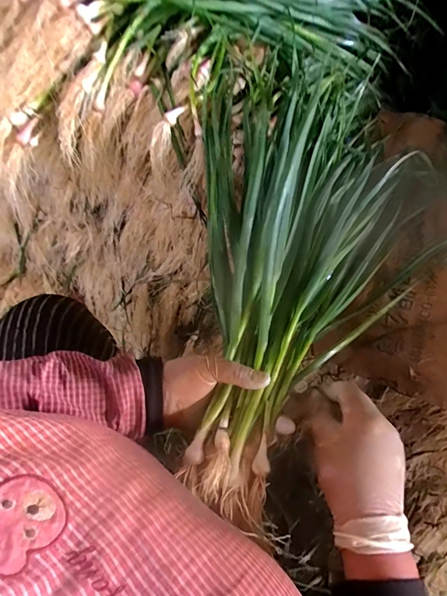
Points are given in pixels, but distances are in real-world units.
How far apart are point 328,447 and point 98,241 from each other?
557 mm

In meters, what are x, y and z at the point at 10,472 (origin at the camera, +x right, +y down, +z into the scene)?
(-0.127, 0.104, 0.219)

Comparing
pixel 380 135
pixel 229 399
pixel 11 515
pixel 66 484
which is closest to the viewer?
pixel 11 515

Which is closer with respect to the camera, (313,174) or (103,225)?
(313,174)

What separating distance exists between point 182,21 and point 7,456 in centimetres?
54.7

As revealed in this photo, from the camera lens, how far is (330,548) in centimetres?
69.9

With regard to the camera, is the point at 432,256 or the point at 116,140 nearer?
the point at 432,256

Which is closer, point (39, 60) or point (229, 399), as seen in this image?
point (229, 399)

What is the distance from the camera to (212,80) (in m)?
0.474

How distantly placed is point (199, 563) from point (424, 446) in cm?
32.2

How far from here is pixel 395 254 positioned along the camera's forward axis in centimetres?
44.1

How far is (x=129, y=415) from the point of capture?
34.3cm

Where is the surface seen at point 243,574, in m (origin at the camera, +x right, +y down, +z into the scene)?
(0.012, 0.170, 0.227)

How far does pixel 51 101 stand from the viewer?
1.623 feet

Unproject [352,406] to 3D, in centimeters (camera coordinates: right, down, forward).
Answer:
(11.3, 9.6, 32.4)

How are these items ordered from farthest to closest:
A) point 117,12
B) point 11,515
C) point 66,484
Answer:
1. point 117,12
2. point 66,484
3. point 11,515

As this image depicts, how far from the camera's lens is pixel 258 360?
364mm

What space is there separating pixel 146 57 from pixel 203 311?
0.370 m

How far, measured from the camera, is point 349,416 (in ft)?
1.054

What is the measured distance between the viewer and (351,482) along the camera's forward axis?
0.292 m

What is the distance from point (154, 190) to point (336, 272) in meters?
0.302

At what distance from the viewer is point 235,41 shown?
1.670ft

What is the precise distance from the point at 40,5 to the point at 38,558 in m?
0.522
